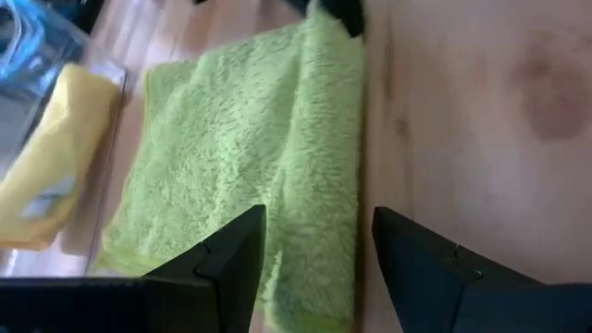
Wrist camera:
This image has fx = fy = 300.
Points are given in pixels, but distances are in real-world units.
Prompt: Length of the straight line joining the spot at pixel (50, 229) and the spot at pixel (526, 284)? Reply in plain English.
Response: Measured in 3D, the distance from the spot at pixel (50, 229) to the spot at pixel (526, 284) is 25.7 centimeters.

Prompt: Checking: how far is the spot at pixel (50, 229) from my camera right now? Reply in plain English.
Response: The photo places the spot at pixel (50, 229) at a depth of 20.1 centimeters.

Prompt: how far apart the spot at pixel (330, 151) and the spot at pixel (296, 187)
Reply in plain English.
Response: The real-world distance between the spot at pixel (330, 151) and the spot at pixel (296, 187) is approximately 1.9 centimeters.

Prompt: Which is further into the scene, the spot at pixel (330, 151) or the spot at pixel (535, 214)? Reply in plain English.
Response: In this photo, of the spot at pixel (330, 151) and the spot at pixel (535, 214), the more distant one is the spot at pixel (330, 151).

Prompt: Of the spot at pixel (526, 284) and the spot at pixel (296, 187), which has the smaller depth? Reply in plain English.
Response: From the camera's viewpoint, the closer of the spot at pixel (526, 284) and the spot at pixel (296, 187) is the spot at pixel (526, 284).

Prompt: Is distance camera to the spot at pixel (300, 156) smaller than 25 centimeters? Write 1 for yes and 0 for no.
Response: 1

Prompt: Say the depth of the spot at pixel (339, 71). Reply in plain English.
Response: The camera depth at the spot at pixel (339, 71) is 12.8 centimeters.

